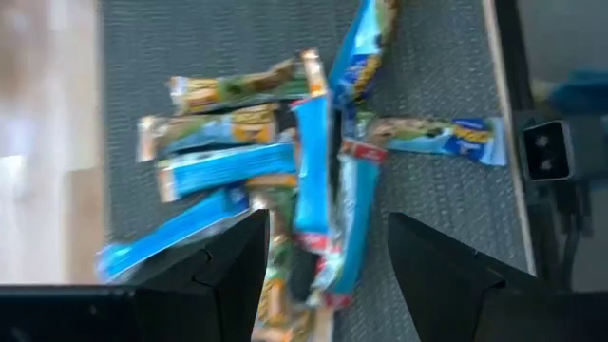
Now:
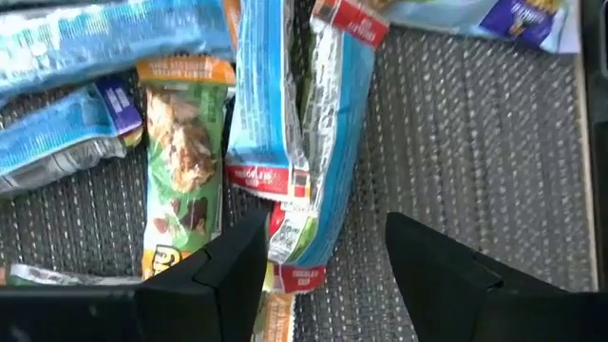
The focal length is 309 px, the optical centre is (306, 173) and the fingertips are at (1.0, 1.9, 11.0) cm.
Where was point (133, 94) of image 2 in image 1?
[243, 193]
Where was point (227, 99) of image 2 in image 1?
[294, 195]
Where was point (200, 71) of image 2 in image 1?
[280, 181]
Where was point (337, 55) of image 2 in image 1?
[355, 174]
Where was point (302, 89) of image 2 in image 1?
[336, 191]
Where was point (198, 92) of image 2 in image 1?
[279, 192]
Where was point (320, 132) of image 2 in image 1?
[346, 215]
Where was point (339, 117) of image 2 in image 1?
[356, 207]
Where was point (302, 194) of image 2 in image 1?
[335, 250]
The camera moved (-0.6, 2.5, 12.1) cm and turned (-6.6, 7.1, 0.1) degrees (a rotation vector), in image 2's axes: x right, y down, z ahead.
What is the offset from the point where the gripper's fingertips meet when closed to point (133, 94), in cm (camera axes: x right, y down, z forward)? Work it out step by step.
In image 1: (243, 193)
Lens distortion: small
With the camera's turn undone = (243, 193) rotated by (6.6, -7.1, -0.1) degrees = (202, 158)
Parallax in x = 202 − 133 = 69 px
Pixels from centre = 202 − 306 = -104 px
Depth = (focal length × move right − pixels from centre × move ahead) / parallax = (309 × (-0.6) − (-104) × 12.1) / 69 = (-185.4 − (-1258.4)) / 69 = 1073 / 69 = 15.6 cm
Right of the camera = (x − centre x) × depth / focal length = (133 − 306) × 15.6 / 309 = -8.7 cm
Down from the camera = (y − centre y) × depth / focal length = (94 − 173) × 15.6 / 309 = -4.0 cm
From the fingertips = (right, down, depth) − fingertips = (-8.7, -4.0, 15.6) − (1.0, 1.9, 11.0) = (-9.7, -5.9, 4.6) cm
Between the fingers? no
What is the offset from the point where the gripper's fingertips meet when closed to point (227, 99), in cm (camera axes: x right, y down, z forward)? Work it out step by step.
In image 1: (294, 195)
Lens distortion: small
With the camera's turn undone = (294, 195) rotated by (6.6, -7.1, -0.1) degrees = (255, 159)
Parallax in y = 159 − 99 = 60 px
Pixels from centre = 159 − 173 = -14 px
Depth = (focal length × move down − pixels from centre × move ahead) / parallax = (309 × 2.5 − (-14) × 12.1) / 60 = (772.5 − (-169.4)) / 60 = 941.9 / 60 = 15.7 cm
Right of the camera = (x − centre x) × depth / focal length = (227 − 306) × 15.7 / 309 = -4.0 cm
Down from the camera = (y − centre y) × depth / focal length = (99 − 173) × 15.7 / 309 = -3.8 cm
From the fingertips = (right, down, depth) − fingertips = (-4.0, -3.8, 15.7) − (1.0, 1.9, 11.0) = (-5.0, -5.7, 4.7) cm
Between the fingers? no
